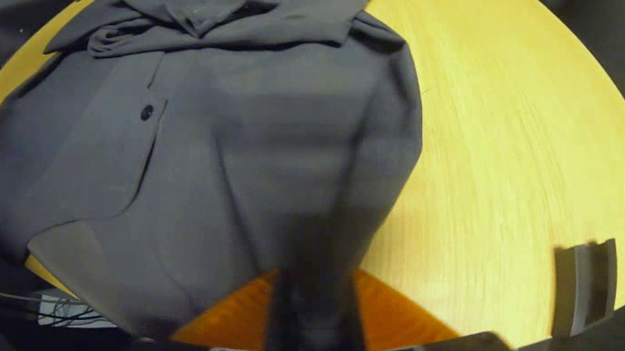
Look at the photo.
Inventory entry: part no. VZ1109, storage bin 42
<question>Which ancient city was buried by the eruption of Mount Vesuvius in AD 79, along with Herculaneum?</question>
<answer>Pompeii</answer>
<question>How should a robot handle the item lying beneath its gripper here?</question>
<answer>Pinch the fabric gently by an edge and lift it slowly so that it doesn't snag or bunch up further.</answer>
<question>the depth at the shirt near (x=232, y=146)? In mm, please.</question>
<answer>About 181 mm.</answer>
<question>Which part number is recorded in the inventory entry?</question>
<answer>The part number recorded is VZ1109.</answer>
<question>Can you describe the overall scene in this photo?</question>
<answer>A dark grey garment with a button lies partly bunched up on a rounded, light wood-coloured surface. Orange and black gripper fingers reach in from the bottom edge, and some cables can be seen at the lower left.</answer>
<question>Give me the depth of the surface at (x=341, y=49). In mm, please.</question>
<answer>About 224 mm.</answer>
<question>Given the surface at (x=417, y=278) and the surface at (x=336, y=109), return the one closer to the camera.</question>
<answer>That would be the surface at (x=417, y=278).</answer>
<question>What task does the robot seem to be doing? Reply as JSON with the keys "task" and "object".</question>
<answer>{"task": "folding or arranging", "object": "garment"}</answer>
